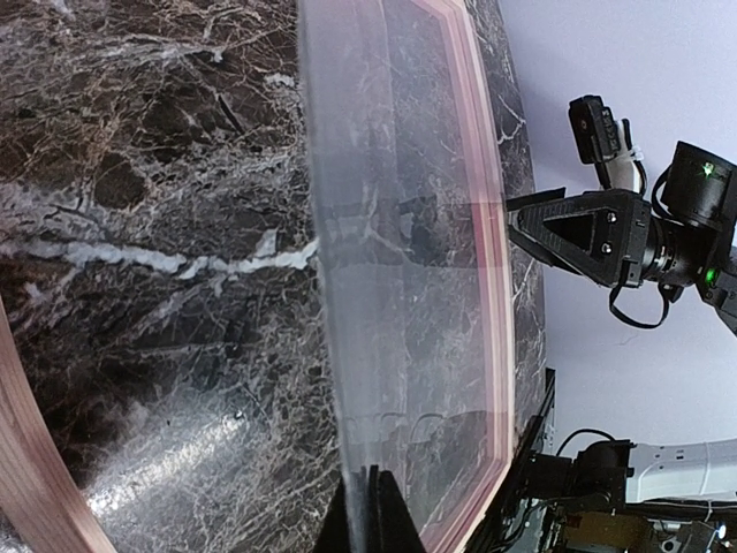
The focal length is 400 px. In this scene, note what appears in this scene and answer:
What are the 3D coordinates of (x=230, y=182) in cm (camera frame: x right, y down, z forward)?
(-4.4, -3.3, 12.9)

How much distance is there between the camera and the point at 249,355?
136 millimetres

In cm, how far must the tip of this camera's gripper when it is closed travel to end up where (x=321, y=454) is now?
7.9

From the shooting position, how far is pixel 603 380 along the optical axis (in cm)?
56.5

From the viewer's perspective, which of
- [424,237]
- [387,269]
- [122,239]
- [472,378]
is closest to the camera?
[122,239]

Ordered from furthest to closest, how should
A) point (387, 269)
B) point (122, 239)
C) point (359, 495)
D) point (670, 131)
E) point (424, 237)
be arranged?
point (670, 131)
point (424, 237)
point (387, 269)
point (122, 239)
point (359, 495)

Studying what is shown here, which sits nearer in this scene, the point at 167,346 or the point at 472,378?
the point at 167,346

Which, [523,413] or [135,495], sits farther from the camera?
[523,413]

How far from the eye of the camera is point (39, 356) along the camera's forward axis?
0.079 m

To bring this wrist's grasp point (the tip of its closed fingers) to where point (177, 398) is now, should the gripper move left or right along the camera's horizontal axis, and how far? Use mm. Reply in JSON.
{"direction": "left", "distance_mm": 60}

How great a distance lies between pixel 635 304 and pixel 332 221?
55.7 cm

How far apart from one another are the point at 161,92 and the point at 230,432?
117mm

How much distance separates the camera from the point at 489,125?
288mm

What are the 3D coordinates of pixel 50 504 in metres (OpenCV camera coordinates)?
(-0.081, 0.059, 0.070)

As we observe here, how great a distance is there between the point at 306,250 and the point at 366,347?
5.9 cm

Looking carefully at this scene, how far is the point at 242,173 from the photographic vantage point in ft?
0.437

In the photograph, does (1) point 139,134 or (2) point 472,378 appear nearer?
(1) point 139,134

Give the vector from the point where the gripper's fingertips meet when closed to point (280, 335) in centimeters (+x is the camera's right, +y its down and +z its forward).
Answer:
(-3.2, -3.2, 5.5)

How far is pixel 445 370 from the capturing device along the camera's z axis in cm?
25.9

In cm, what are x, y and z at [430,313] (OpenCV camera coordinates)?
(4.4, 2.2, 24.0)

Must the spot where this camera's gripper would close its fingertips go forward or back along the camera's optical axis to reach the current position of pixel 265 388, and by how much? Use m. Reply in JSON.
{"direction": "forward", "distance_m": 0.049}

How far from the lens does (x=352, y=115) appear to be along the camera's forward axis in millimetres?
181

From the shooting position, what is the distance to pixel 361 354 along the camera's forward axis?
18.5cm

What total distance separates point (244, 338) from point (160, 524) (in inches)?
2.89

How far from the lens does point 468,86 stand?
0.284 metres

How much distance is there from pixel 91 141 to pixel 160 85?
30 mm

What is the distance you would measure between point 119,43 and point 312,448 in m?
0.171
